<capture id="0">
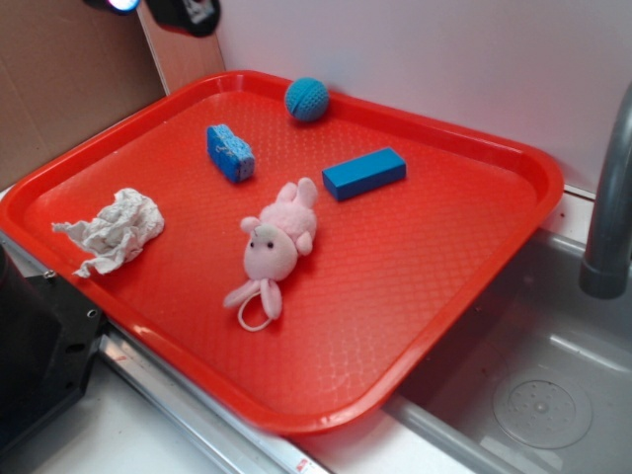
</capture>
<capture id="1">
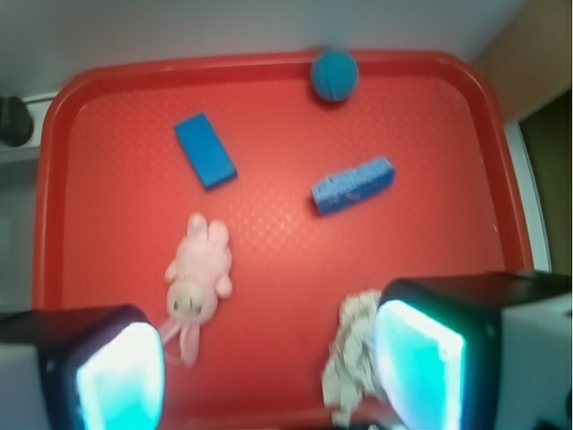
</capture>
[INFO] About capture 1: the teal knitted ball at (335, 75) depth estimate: 24.8 centimeters
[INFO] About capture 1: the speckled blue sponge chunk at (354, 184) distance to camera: 22.9 centimeters
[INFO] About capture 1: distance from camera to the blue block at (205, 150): 24.1 centimeters
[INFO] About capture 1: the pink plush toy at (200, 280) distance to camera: 20.9 centimeters
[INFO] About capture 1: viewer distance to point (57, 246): 23.5 centimeters
